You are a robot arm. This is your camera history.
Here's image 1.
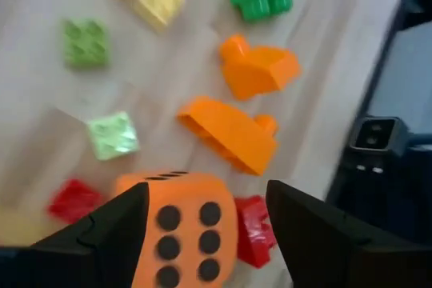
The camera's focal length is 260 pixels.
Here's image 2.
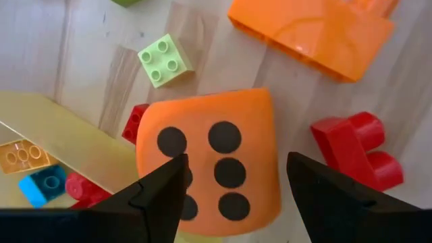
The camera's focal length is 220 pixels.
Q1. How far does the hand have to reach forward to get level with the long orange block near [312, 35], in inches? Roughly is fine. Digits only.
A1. 2

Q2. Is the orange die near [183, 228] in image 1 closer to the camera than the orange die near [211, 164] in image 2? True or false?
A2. false

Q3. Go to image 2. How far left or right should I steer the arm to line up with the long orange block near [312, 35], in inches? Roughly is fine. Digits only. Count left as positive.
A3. -2

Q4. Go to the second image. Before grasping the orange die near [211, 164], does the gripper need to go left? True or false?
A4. true

